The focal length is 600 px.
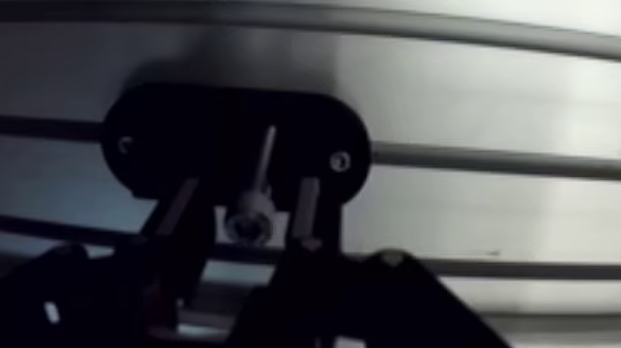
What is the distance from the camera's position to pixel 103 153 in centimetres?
22.5

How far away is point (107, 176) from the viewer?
0.787ft

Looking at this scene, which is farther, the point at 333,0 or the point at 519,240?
the point at 519,240

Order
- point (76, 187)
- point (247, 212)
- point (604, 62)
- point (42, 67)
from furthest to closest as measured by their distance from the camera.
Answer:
point (76, 187), point (42, 67), point (604, 62), point (247, 212)

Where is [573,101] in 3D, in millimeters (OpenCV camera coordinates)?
(100, -27, 210)

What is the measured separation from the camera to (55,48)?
219 millimetres

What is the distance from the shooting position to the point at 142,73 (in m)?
0.221

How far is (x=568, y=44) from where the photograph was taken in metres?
0.204

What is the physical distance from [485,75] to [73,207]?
0.590 feet

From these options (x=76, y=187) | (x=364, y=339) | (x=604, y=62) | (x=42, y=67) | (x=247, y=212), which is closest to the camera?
(x=364, y=339)

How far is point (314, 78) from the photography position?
0.216 metres

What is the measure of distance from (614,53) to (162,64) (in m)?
0.173

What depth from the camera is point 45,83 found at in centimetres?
22.5

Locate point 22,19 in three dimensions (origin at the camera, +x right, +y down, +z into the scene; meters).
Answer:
(-0.119, -0.061, 0.217)

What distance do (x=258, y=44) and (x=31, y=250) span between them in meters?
0.151

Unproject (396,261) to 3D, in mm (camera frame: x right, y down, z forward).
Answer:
(19, 19, 127)

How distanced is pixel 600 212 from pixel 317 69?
0.131 meters

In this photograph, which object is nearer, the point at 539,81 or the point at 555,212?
the point at 539,81

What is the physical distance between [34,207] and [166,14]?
0.110 metres

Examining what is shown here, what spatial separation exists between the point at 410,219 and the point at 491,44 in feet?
0.251

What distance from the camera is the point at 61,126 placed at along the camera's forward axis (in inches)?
9.30

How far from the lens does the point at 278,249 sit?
0.822 ft

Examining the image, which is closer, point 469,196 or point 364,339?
point 364,339
